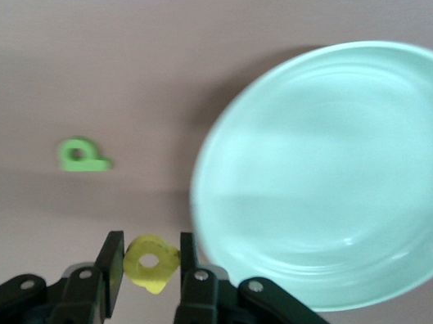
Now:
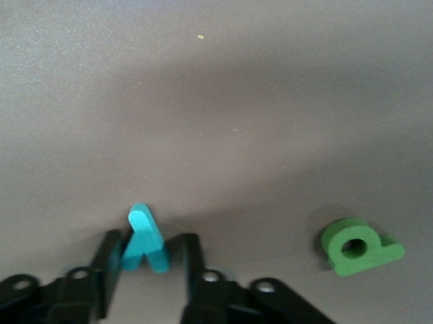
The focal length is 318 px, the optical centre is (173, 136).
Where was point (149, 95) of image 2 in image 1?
out of view
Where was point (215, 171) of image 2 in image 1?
[0, 71]
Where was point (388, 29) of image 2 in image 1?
[132, 17]
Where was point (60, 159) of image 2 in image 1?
out of view
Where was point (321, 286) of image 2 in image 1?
[57, 177]
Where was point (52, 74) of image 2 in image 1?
out of view
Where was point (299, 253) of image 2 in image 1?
[46, 149]
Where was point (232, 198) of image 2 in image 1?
[8, 95]
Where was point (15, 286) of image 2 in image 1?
on the gripper
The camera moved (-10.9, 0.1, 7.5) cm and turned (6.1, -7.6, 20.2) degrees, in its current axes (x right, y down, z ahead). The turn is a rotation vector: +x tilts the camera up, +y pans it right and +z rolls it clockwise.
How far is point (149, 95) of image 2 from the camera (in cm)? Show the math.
Same point in image 1: out of view, so can't triangulate
Depth by eye ≈ 14.1 cm
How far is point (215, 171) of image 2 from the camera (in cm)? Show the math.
Same point in image 1: (0, 71)
Lens distortion: small
With the camera's turn undone = (0, 71) rotated by (-6.1, 7.6, -20.2) degrees = (46, 160)
Disparity in x = 46 − 215 = -169 px
Pixels from centre = 46 − 173 = -127 px
Depth = (focal length × move right − pixels from centre × move ahead) / disparity = (318 × (-10.9) − (-127) × 7.5) / (-169) = (-3466.2 − (-952.5)) / (-169) = -2513.7 / (-169) = 14.9 cm
